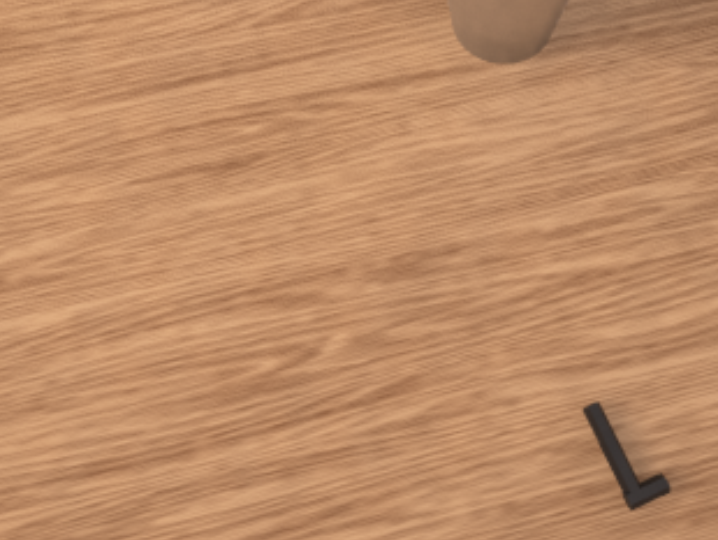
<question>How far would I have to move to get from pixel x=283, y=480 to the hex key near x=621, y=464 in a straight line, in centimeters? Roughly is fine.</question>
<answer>15</answer>
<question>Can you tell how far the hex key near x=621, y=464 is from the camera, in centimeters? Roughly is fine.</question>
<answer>40</answer>
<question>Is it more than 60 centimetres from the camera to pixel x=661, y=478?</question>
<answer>No.</answer>
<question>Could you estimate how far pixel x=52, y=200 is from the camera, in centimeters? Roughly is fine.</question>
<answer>47</answer>
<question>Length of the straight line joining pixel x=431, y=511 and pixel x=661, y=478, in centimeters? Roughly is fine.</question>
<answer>10</answer>
